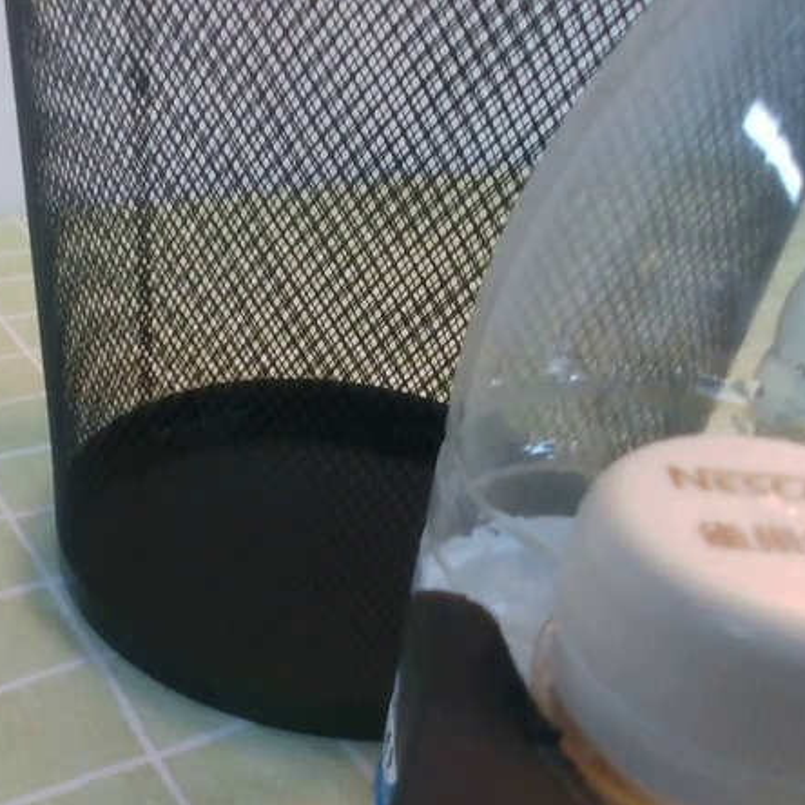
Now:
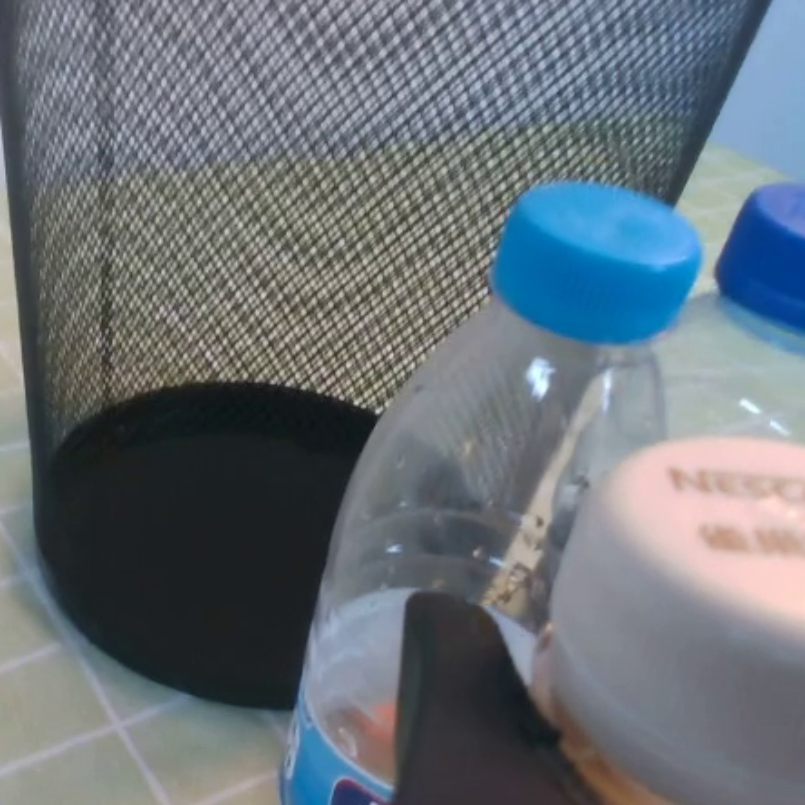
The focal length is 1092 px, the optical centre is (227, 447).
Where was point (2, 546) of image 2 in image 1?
[18, 551]
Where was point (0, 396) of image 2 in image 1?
[27, 399]
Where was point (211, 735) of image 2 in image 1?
[274, 769]
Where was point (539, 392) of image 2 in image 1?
out of view
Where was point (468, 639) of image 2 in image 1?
on the gripper
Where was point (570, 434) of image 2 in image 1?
out of view
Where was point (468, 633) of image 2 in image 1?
on the gripper
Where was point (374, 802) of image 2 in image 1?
on the gripper
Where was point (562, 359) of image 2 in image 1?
out of view
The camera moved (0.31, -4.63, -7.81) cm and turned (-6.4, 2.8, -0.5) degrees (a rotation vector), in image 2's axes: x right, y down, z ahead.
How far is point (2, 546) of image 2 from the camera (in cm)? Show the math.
Match in image 1: (18, 551)
Lens distortion: small
Without the rotation = (18, 551) rotated by (6.4, -2.8, 0.5) degrees = (-37, 427)
Disparity in y = 427 - 546 = -119 px
Pixels from centre = 427 - 447 = -20 px
Depth = (focal length * move down - pixels from centre * move ahead) / disparity = (1092 * (-4.63) - (-20) * (-7.81)) / (-119) = (-5055.96 - 156.2) / (-119) = -5212.16 / (-119) = 43.8 cm
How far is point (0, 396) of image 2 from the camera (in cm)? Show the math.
Match in image 1: (27, 399)
Lens distortion: small
Without the rotation = (27, 399) rotated by (6.4, -2.8, 0.5) degrees = (-30, 272)
Disparity in y = 272 - 396 = -124 px
Pixels from centre = 272 - 447 = -175 px
Depth = (focal length * move down - pixels from centre * move ahead) / disparity = (1092 * (-4.63) - (-175) * (-7.81)) / (-124) = (-5055.96 - 1366.75) / (-124) = -6422.71 / (-124) = 51.8 cm
